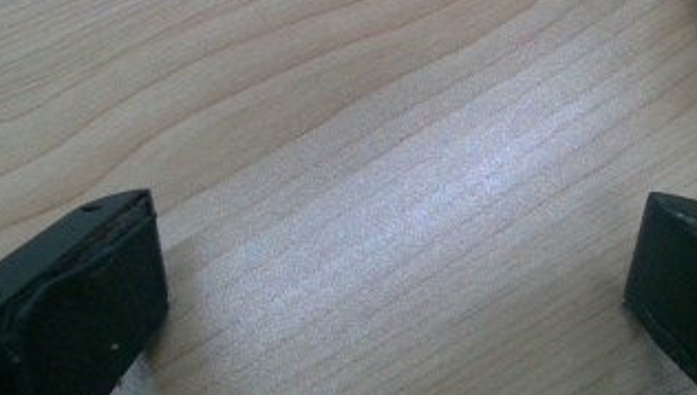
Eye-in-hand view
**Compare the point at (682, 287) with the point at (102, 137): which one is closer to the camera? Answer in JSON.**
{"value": "point at (682, 287)"}

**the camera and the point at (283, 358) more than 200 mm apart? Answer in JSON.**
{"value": false}

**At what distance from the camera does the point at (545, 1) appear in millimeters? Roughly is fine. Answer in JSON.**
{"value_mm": 133}

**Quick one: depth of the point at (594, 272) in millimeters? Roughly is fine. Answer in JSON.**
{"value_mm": 101}

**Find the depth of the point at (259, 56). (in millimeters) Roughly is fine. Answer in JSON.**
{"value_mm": 125}

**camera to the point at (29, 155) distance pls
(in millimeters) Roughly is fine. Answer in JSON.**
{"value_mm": 113}

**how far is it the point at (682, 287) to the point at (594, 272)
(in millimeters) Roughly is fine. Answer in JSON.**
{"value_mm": 29}

